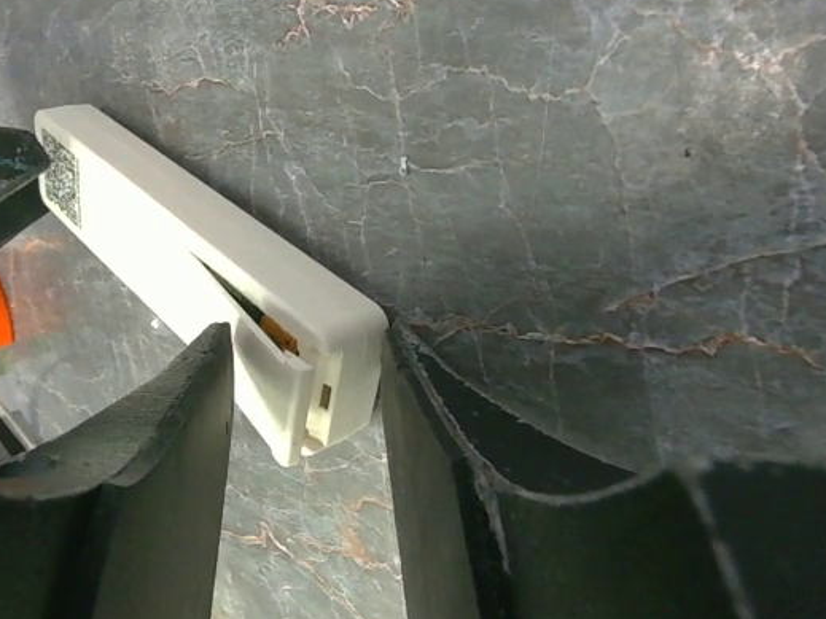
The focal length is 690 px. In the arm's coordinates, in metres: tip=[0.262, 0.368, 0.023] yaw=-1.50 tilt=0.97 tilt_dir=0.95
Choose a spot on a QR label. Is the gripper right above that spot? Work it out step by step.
QR label: pixel (62, 172)
Spot straight below the gripper: (307, 335)
Gap right in the image ≈ -0.115 m
Gap up in the image ≈ 0.018 m
Image right, in the arm's axes = (cos(yaw), sin(yaw)) = (cos(-1.50), sin(-1.50)) = (0.071, -0.997)
Image up, in the arm's axes = (-sin(yaw), cos(yaw)) = (0.997, 0.071)
Move = gap right × image right + gap up × image up = -0.115 × (0.071, -0.997) + 0.018 × (0.997, 0.071) = (0.010, 0.116) m
Goal = tip + move = (0.262, 0.368) + (0.010, 0.116) = (0.272, 0.484) m
Length of the move = √(0.010² + 0.116²) = 0.116 m
Lined up (within 0.02 m)? 0.116 ≥ 0.02, so no
